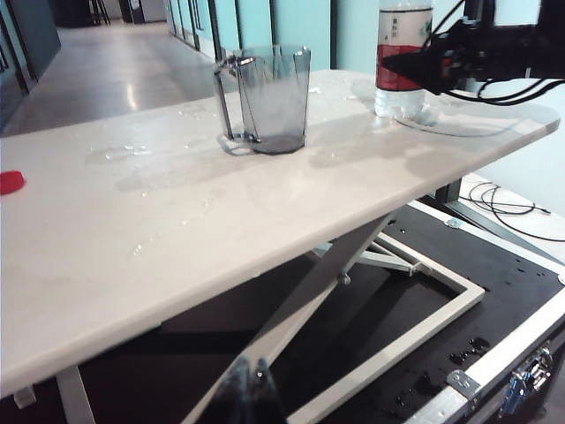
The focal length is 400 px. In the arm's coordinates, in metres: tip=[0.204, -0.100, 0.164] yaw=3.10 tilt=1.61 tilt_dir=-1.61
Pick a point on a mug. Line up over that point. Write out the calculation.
Mug: at (264, 97)
Spot straight below the gripper: below the image
Offset right in the image ~ -0.022 m
Offset up in the image ~ 0.353 m
Image right, in the arm's axes = (cos(yaw), sin(yaw)) = (cos(3.10), sin(3.10)) = (-0.999, 0.042)
Image up, in the arm's axes = (-sin(yaw), cos(yaw)) = (-0.042, -0.999)
Move = offset right * image right + offset up * image up = -0.022 * (-0.999, 0.042) + 0.353 * (-0.042, -0.999) = (0.007, -0.354) m
Goal = tip + move = (0.204, -0.100) + (0.007, -0.354) = (0.211, -0.454) m
Distance to move = sqrt(0.007**2 + (-0.354)**2) = 0.354 m
Lined up before the move (within 0.02 m)? 0.354 >= 0.02, so no
